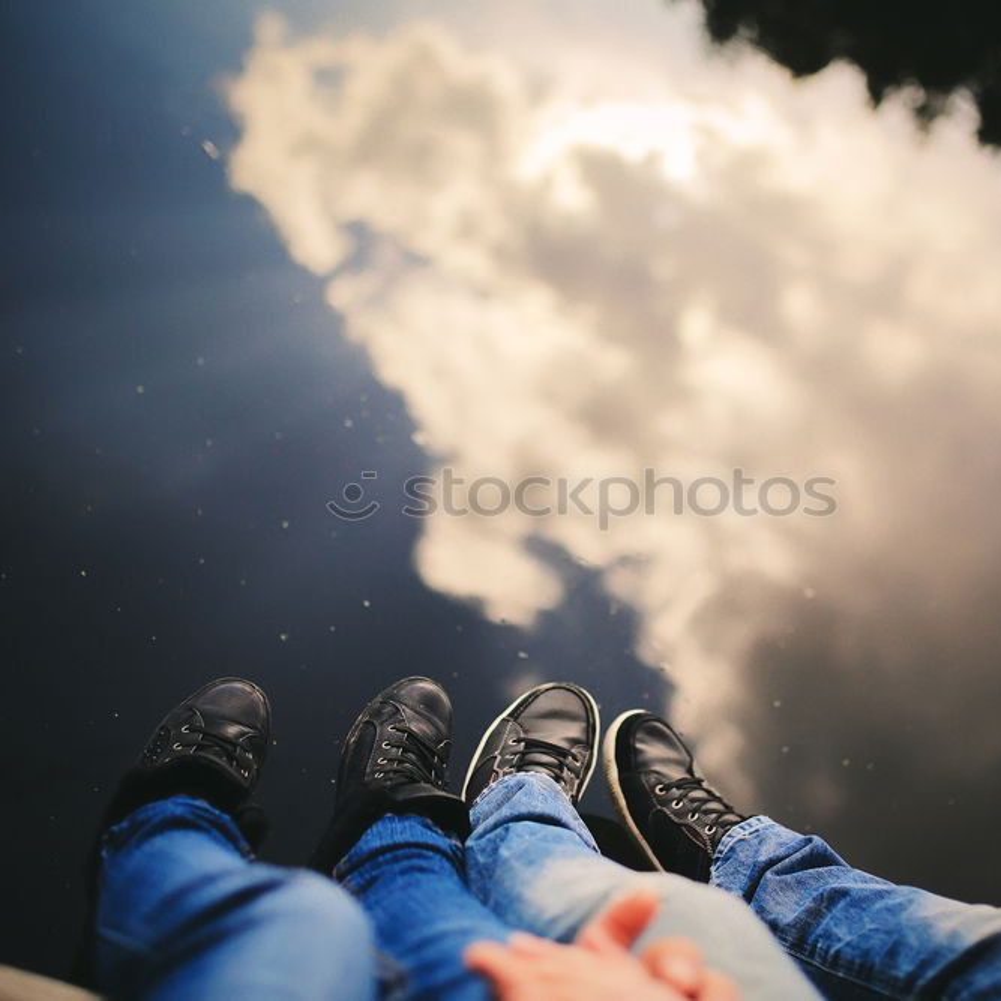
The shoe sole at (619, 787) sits 0.552 meters from the camera.
